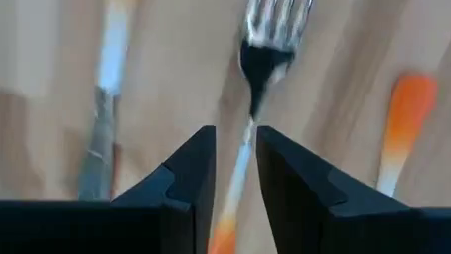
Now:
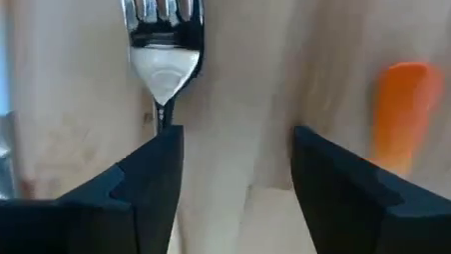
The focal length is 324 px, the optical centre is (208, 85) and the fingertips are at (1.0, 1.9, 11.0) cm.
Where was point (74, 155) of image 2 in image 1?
[159, 126]
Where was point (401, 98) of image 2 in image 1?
[409, 99]
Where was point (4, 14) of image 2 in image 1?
[132, 13]
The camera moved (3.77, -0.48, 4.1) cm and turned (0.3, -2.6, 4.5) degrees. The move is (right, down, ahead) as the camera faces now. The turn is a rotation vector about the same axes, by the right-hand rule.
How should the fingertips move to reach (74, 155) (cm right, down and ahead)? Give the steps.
Match in image 1: (159, 126)
Lens distortion: small
Without the rotation = (159, 126) rotated by (-0.3, 2.6, -4.5) degrees = (177, 131)
Disparity in x = 177 - 74 = 103 px
Pixels from centre = 177 - 208 = -31 px
Depth = (focal length * move right - pixels from centre * move ahead) / disparity = (324 * 3.77 - (-31) * 4.1) / 103 = (1221.48 - (-127.1)) / 103 = 1348.58 / 103 = 13.1 cm
Right of the camera = (x - centre x) * depth / focal length = (74 - 208) * 13.1 / 324 = -5.4 cm
Down from the camera = (y - centre y) * depth / focal length = (155 - 85) * 13.1 / 324 = 2.8 cm
Offset = (right, down, depth) - fingertips = (-5.4, 2.8, 13.1) - (1.0, 1.9, 11.0) = (-6.4, 0.9, 2.1) cm
Between the fingers? no
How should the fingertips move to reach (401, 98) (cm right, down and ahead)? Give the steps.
Match in image 1: (409, 99)
Lens distortion: small, but the point shifts too little to triangulate reliably
Depth by eye ≈ 9.9 cm
Right of the camera = (x - centre x) * depth / focal length = (401 - 208) * 9.9 / 324 = 5.9 cm
Down from the camera = (y - centre y) * depth / focal length = (98 - 85) * 9.9 / 324 = 0.4 cm
Offset = (right, down, depth) - fingertips = (5.9, 0.4, 9.9) - (1.0, 1.9, 11.0) = (4.9, -1.5, -1.1) cm
Between the fingers? maybe
